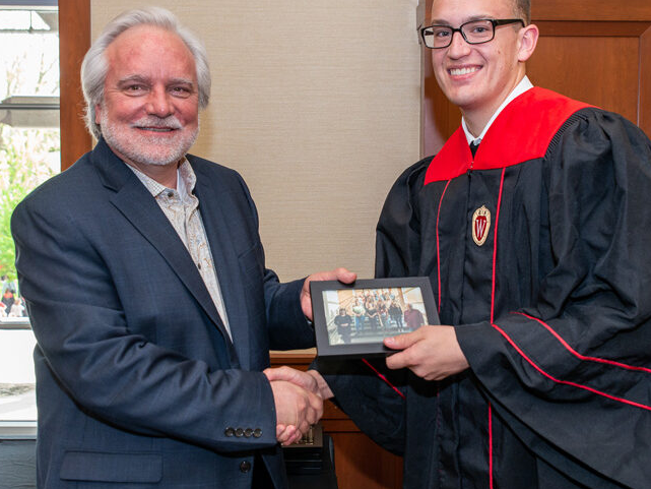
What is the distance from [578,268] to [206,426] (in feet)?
3.08

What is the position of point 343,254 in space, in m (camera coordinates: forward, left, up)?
(2.80, -0.08, -0.04)

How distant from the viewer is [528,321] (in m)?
1.54

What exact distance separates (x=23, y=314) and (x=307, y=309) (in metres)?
1.74

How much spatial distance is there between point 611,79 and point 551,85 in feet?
0.79

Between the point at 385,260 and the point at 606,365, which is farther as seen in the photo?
the point at 385,260

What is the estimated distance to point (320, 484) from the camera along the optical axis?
2203mm

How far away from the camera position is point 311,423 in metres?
1.76

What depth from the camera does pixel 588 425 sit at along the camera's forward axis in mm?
1543

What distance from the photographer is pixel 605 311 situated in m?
1.50

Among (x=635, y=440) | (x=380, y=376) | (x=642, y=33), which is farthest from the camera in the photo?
(x=642, y=33)

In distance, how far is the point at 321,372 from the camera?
6.69ft

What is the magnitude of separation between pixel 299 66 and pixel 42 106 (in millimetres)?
1220

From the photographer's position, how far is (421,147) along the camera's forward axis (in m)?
2.69

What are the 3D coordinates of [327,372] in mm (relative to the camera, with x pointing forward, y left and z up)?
(2032, -7, -393)

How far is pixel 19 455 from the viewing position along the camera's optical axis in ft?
8.18

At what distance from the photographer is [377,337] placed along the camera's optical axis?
163cm

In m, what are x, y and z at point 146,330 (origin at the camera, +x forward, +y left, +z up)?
(1.63, 0.43, -0.21)

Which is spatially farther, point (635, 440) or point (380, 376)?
point (380, 376)

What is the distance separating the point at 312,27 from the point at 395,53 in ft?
1.18

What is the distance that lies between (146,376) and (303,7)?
177 cm

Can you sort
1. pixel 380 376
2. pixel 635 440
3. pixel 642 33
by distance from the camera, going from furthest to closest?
pixel 642 33 → pixel 380 376 → pixel 635 440
